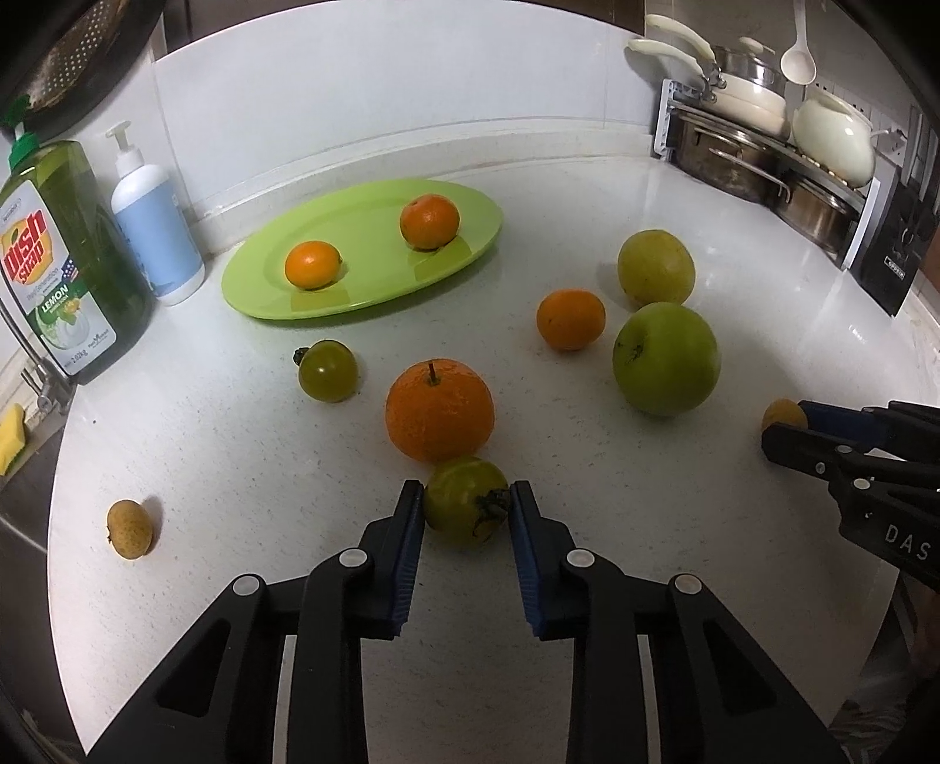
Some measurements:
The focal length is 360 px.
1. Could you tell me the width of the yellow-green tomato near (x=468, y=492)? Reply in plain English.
The physical width of the yellow-green tomato near (x=468, y=492) comes out to 2.6 centimeters.
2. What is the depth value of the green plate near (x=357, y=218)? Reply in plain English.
The camera is separated from the green plate near (x=357, y=218) by 28.7 centimeters.
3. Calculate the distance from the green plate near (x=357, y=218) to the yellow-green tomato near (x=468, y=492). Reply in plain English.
The green plate near (x=357, y=218) and the yellow-green tomato near (x=468, y=492) are 28.2 centimeters apart.
